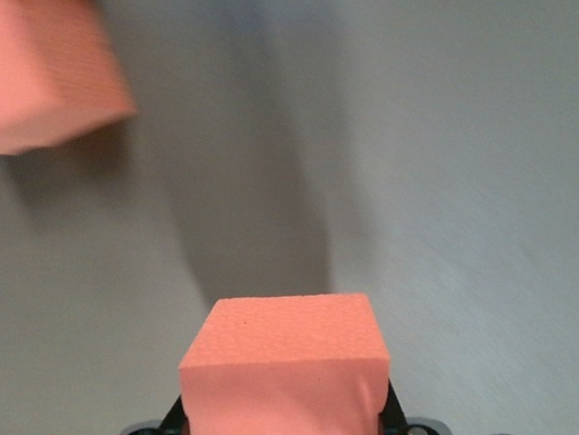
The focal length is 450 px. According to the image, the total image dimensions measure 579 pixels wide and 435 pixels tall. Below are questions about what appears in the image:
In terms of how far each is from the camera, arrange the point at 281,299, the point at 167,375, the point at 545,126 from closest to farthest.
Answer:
the point at 281,299
the point at 545,126
the point at 167,375

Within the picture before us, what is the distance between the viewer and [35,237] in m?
0.249

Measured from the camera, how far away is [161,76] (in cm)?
22.6

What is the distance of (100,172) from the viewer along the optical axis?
238mm

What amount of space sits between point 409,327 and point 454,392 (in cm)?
4.5

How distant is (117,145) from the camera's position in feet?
0.769

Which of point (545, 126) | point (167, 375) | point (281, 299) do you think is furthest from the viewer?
point (167, 375)

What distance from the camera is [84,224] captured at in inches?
9.61

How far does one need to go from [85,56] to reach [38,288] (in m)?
0.130

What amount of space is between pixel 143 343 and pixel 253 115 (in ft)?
0.457

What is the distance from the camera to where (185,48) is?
0.222 meters

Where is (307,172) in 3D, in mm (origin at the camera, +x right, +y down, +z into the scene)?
(10, -23, 223)

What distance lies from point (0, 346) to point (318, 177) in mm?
207

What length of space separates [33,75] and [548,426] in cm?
29.2

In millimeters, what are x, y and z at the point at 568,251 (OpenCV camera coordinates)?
(139, 17, 211)

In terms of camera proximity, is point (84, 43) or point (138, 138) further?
point (138, 138)

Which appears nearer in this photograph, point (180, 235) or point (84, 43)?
point (84, 43)

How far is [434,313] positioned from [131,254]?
16.3 centimetres

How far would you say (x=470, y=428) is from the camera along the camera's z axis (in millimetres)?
233

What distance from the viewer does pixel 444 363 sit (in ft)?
0.752

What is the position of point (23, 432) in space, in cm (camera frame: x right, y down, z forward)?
(-15.8, 12.8, 27.2)

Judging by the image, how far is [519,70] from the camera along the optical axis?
0.202 m

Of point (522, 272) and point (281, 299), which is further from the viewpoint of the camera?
point (522, 272)
